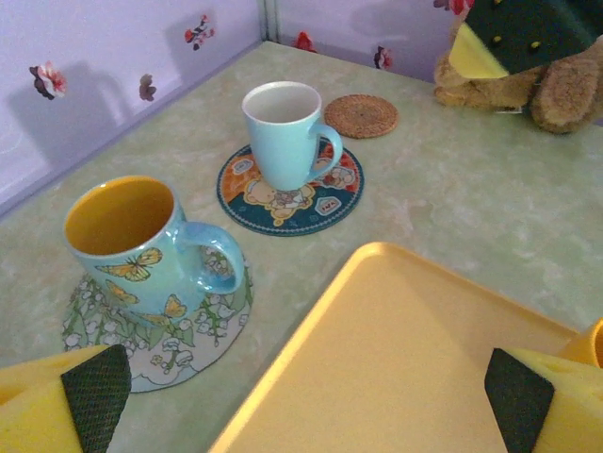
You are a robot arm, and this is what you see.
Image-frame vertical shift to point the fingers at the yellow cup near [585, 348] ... Down.
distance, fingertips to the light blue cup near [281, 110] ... 371 mm.
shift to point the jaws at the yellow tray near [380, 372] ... 61 mm to the right, 182 mm down.
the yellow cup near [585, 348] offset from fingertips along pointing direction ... 92 mm.
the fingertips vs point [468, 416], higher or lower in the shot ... Higher.
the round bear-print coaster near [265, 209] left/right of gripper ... Left.
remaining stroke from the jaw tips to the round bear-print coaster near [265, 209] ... 315 mm.
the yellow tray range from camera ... 306 mm.
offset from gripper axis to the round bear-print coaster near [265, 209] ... 49 mm to the left, 121 mm down.
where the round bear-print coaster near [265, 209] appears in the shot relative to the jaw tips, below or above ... Above.
